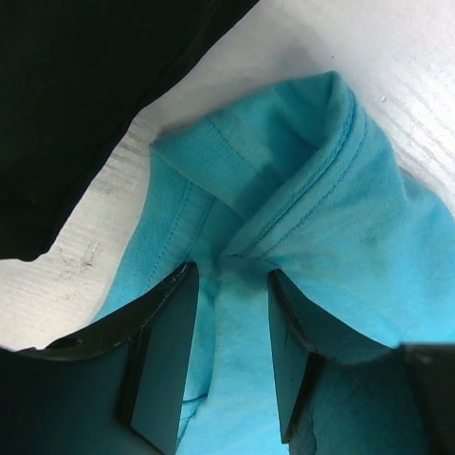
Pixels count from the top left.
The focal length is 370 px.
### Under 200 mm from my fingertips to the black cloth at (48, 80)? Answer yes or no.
yes

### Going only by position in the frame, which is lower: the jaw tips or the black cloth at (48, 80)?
the jaw tips

